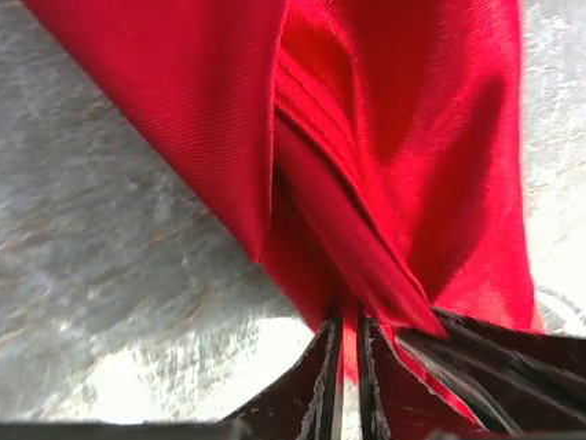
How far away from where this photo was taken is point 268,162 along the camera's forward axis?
11.6 centimetres

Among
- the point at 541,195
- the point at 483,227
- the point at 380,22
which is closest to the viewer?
the point at 380,22

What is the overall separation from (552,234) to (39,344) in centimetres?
19.6

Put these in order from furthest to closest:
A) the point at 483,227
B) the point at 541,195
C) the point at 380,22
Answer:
the point at 541,195, the point at 483,227, the point at 380,22

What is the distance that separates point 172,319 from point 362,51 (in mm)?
76

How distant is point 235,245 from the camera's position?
0.421 ft

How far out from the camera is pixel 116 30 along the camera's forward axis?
0.095 metres

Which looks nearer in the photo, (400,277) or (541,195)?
(400,277)

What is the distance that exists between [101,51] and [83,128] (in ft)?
0.045

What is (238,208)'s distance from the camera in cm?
11.9

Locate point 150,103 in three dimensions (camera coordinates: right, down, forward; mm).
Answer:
(-25, -21, 102)

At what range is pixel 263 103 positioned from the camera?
0.110m

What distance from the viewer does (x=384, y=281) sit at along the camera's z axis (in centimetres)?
13.4

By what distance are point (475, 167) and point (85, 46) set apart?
0.349ft

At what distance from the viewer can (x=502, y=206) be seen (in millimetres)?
171

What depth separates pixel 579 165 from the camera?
0.684 ft

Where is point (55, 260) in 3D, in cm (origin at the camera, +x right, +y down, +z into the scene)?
(-4.4, 0.8, 10.6)

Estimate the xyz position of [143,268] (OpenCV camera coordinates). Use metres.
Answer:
(-0.031, 0.011, 0.117)

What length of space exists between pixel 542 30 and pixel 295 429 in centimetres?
14.3

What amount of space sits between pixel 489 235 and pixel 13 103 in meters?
0.134

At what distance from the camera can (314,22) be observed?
115 mm

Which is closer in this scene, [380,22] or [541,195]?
[380,22]
